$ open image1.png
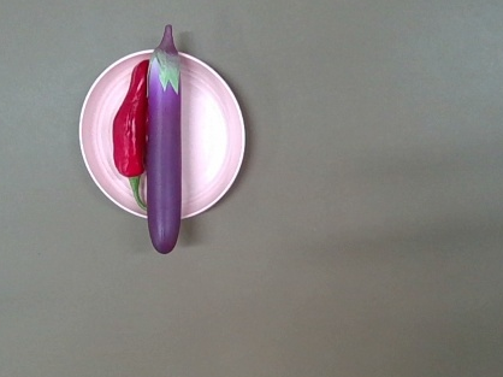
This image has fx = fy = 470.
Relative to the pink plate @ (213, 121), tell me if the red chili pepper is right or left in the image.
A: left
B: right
A
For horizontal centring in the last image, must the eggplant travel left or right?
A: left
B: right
B
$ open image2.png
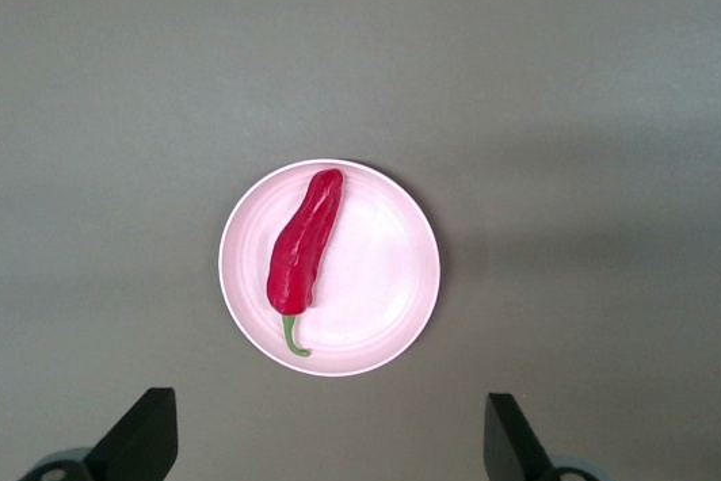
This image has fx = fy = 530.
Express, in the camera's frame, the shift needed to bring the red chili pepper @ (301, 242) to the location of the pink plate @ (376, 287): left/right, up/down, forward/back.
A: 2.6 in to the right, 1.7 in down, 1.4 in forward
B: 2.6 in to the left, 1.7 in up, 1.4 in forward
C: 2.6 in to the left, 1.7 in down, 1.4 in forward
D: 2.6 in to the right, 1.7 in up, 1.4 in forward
A
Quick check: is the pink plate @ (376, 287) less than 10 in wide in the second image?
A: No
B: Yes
B
